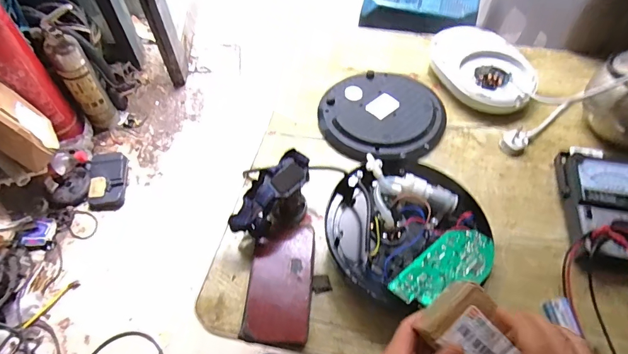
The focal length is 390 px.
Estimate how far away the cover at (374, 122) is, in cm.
65.6
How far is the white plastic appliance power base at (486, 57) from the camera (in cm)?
69.4
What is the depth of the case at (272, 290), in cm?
50.5
